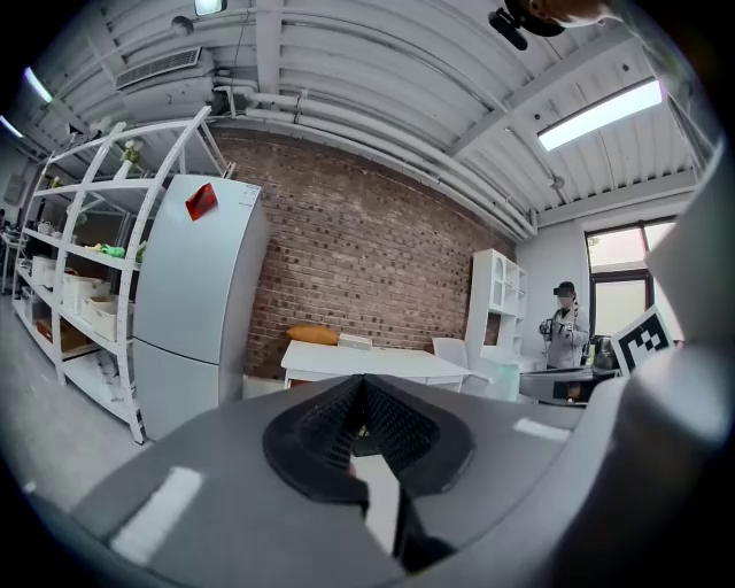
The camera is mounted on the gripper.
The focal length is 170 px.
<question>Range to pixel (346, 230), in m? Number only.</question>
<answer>1.47</answer>
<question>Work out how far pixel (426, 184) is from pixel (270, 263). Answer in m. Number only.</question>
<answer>1.91</answer>
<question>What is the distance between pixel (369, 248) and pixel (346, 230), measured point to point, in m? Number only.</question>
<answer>0.26</answer>
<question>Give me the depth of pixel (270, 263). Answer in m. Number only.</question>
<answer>1.25</answer>
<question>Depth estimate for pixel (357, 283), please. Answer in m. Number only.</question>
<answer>1.49</answer>
